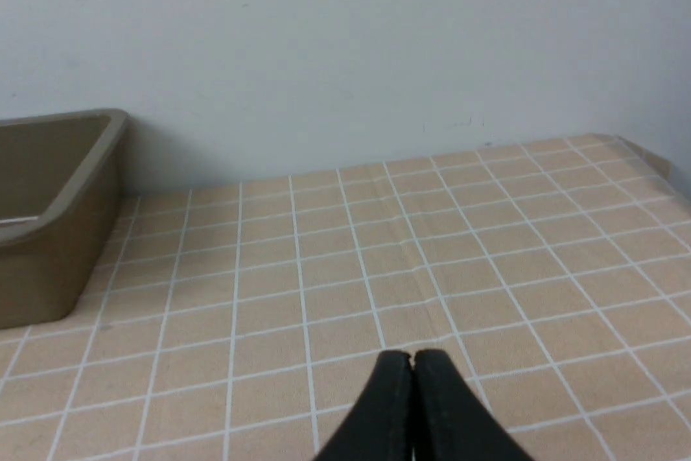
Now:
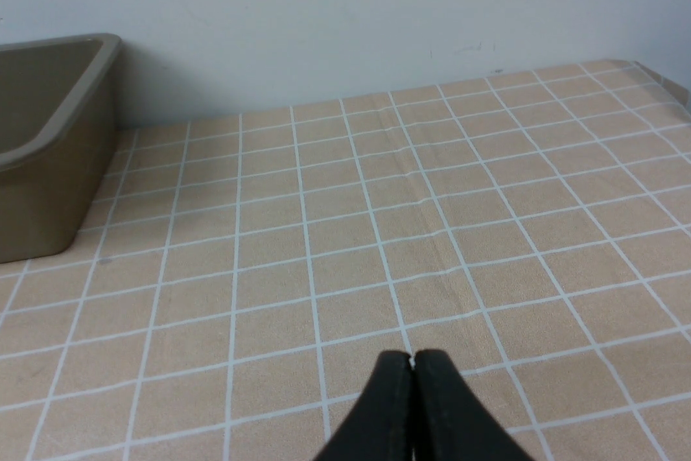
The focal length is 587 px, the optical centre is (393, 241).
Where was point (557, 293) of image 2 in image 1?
[546, 361]
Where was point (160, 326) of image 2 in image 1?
[158, 393]
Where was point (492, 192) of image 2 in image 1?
[483, 260]
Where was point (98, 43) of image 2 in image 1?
[106, 118]
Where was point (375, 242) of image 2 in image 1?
[370, 309]
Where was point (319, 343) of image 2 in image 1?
[314, 411]
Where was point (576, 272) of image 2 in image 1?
[565, 341]
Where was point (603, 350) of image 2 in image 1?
[592, 418]
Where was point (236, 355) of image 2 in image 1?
[233, 423]
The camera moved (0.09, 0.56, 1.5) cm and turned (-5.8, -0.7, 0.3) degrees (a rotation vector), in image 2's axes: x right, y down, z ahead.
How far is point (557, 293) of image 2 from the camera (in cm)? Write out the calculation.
In image 1: (546, 361)
Lens distortion: small
Without the rotation = (546, 361) rotated by (5.8, 0.7, -0.3) degrees = (552, 300)
Parallax in y = 300 − 293 = 7 px, too small to triangulate
Estimated depth ≈ 34.0 cm
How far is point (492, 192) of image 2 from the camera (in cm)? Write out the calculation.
In image 1: (483, 260)
Lens distortion: small
Without the rotation = (483, 260) rotated by (5.8, 0.7, -0.3) degrees = (490, 200)
Parallax in y = 200 − 192 = 8 px, too small to triangulate
Estimated depth ≈ 42.7 cm
